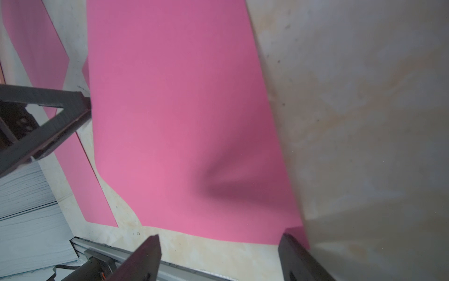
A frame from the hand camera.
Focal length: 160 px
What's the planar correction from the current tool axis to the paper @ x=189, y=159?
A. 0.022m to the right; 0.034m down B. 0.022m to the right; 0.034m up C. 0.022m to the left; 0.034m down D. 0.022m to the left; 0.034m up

D. 0.022m to the left; 0.034m up

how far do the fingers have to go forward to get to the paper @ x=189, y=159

0.029m

